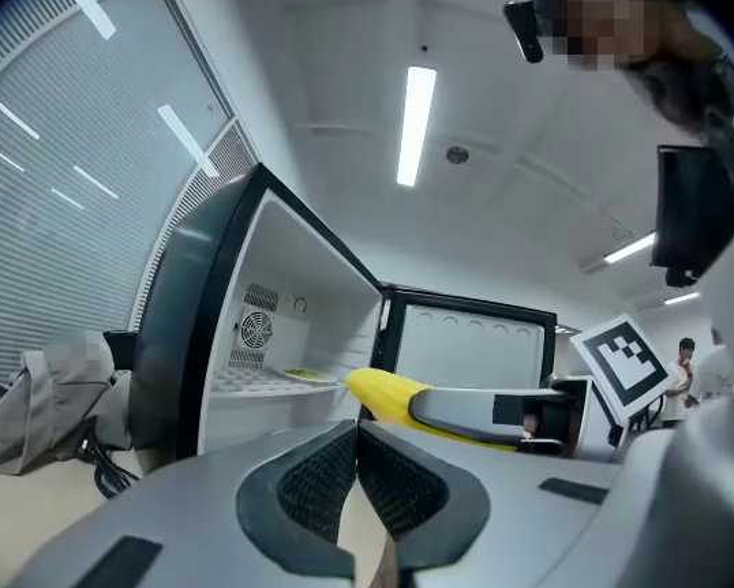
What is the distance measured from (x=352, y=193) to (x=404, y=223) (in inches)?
37.20

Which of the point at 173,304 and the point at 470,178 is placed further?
the point at 470,178

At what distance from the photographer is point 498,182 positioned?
95.76 inches

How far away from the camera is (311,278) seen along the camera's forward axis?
447mm

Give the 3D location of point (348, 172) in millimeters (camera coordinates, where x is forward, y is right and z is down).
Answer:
(2762, -241, -1741)

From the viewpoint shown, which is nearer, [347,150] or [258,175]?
[258,175]

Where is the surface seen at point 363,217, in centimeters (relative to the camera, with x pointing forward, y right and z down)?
(307.1, -4.3, -116.2)

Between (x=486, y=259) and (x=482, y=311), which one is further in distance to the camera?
(x=486, y=259)

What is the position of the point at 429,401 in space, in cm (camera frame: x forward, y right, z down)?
(13.2, 4.5, 7.6)

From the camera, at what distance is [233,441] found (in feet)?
1.052

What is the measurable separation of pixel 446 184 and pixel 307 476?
3309mm

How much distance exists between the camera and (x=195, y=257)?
0.188m

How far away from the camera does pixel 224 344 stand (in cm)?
34.1

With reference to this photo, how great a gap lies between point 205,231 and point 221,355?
0.835ft

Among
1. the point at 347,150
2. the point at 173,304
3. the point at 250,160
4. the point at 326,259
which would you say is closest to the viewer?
the point at 173,304

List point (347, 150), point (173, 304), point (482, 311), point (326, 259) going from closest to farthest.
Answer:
point (173, 304) < point (326, 259) < point (482, 311) < point (347, 150)

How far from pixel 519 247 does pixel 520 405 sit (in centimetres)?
360.5

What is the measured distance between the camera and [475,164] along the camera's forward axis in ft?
7.558

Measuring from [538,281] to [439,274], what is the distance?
62.60 inches

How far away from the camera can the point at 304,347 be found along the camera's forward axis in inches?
21.34

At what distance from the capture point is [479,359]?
416 millimetres

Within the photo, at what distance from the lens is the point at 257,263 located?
1.271ft

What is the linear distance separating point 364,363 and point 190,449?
1.263ft
